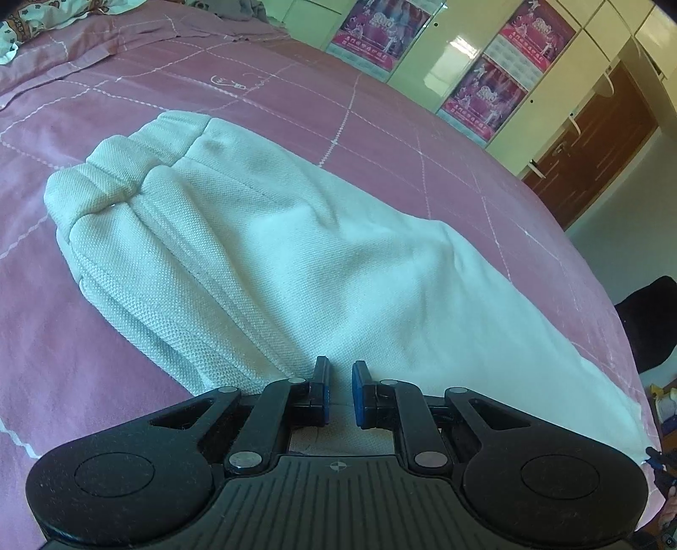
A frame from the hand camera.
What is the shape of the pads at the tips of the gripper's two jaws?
The pads at the tips are narrow, upright and roughly rectangular.
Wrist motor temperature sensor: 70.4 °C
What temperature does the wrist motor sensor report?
70.4 °C
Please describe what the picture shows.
A black two-jaw gripper is positioned in front of a pale garment lying on a pink-purple covered surface, with cream cabinets and a brown door in the background.
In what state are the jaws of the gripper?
Slightly open
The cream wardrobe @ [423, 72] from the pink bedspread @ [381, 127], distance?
1.435 m
